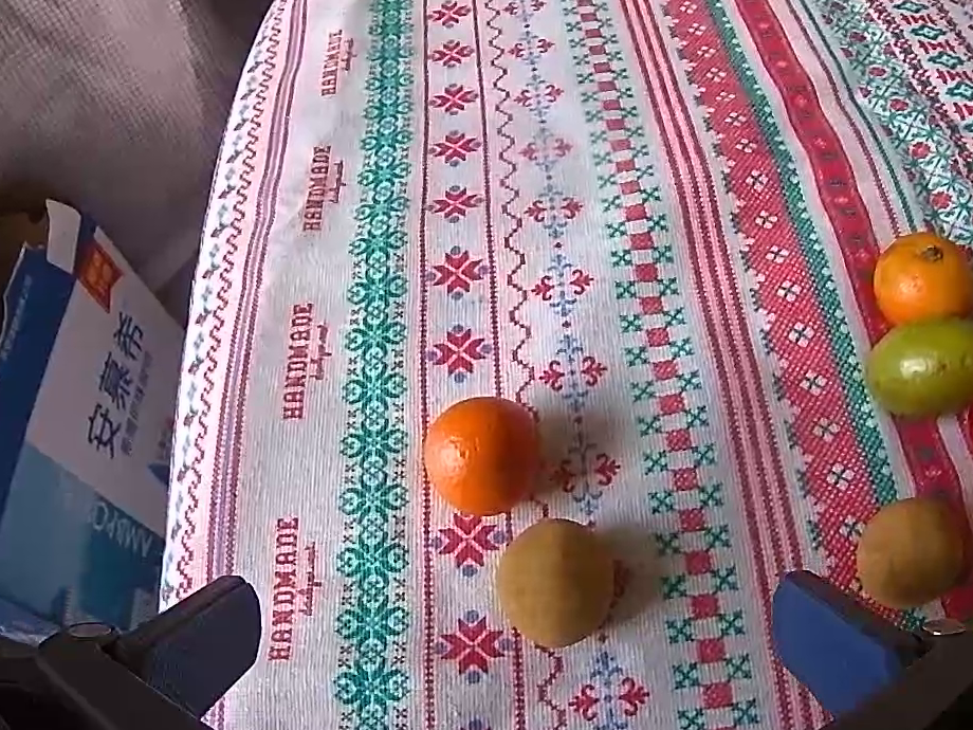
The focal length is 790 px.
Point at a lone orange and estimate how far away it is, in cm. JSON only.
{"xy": [482, 456], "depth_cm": 19.3}
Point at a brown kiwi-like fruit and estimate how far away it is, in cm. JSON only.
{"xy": [554, 582], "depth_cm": 17.7}
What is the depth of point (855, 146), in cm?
25.5
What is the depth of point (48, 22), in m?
0.38
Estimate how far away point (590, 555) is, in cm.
18.1
